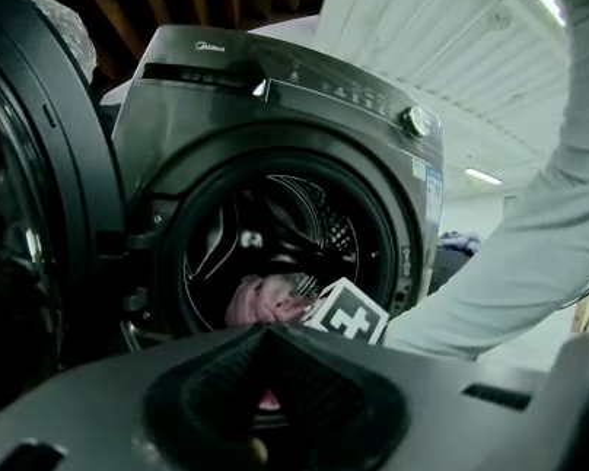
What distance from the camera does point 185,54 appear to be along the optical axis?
0.780ft

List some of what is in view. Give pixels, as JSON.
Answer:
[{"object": "garment", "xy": [268, 298]}]

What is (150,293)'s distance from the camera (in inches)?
10.15

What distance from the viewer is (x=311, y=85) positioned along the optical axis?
0.948 feet

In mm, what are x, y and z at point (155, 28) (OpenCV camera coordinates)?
(-920, -1411, 936)

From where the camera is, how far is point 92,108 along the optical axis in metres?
0.128

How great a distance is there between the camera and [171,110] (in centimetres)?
23.7

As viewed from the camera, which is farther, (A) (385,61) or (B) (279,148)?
(A) (385,61)

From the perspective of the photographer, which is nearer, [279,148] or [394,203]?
[279,148]

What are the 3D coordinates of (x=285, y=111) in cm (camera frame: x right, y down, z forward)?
(-1.1, -17.4, 27.9)

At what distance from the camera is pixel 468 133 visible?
9.435 ft

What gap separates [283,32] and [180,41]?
1.899m

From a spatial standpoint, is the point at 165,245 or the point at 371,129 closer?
the point at 165,245

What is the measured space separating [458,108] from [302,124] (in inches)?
141.32

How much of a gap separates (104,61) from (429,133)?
200.5cm

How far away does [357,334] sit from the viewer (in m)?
0.199

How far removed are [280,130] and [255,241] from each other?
1.642 ft

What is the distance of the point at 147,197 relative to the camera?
0.789 ft
